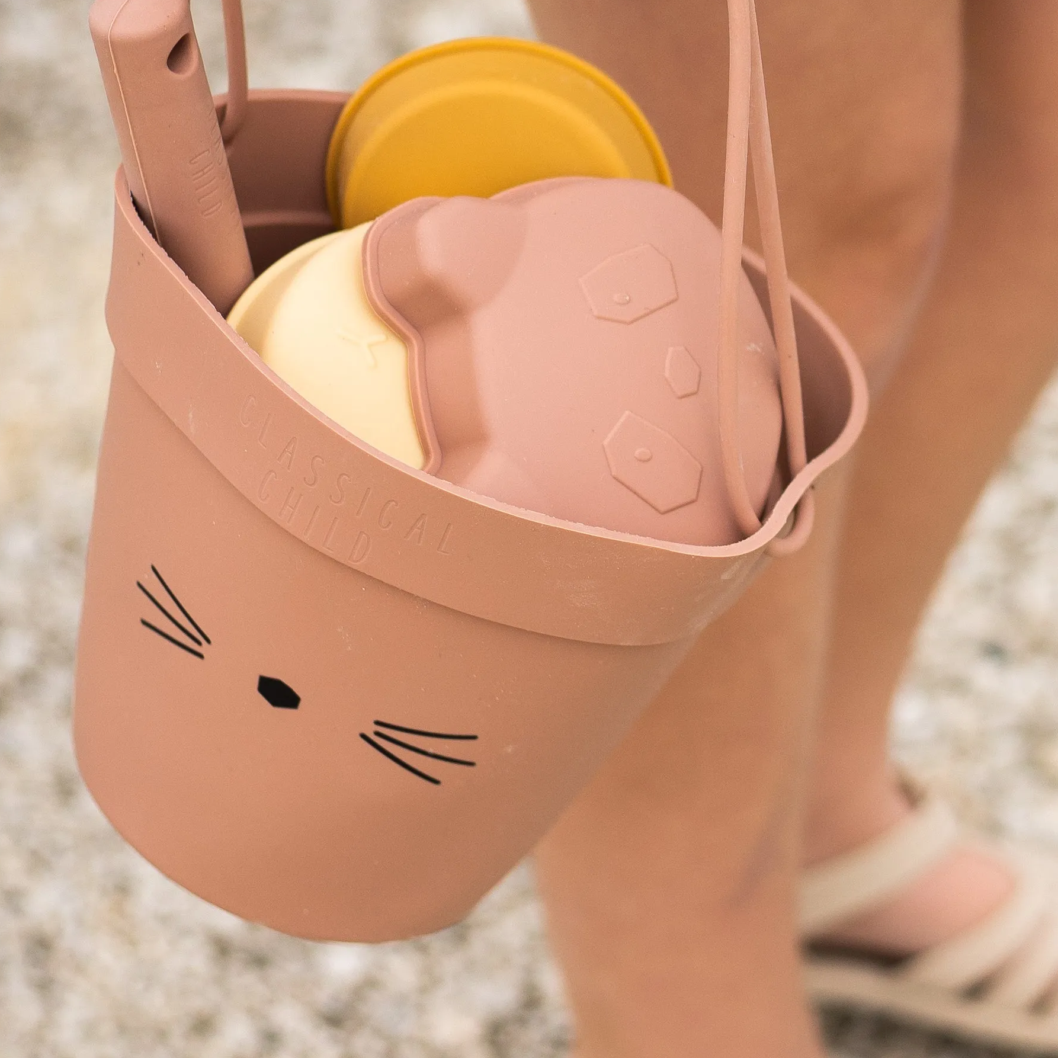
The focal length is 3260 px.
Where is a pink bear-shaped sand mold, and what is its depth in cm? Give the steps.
Pixel: (577, 353)
Edges: (384, 212), (770, 495)
Size in pixels = √((770 − 384)² + (495 − 212)²) = 479 px
True size ≈ 8.8 cm
Depth = focal length × true size / size in pixels = 3260 × 8.8 / 479 = 59.9 cm
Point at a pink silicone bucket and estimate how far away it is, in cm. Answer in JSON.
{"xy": [368, 579], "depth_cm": 59.4}
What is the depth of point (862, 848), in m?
0.936
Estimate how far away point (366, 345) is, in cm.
59.9
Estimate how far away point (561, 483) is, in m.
0.593
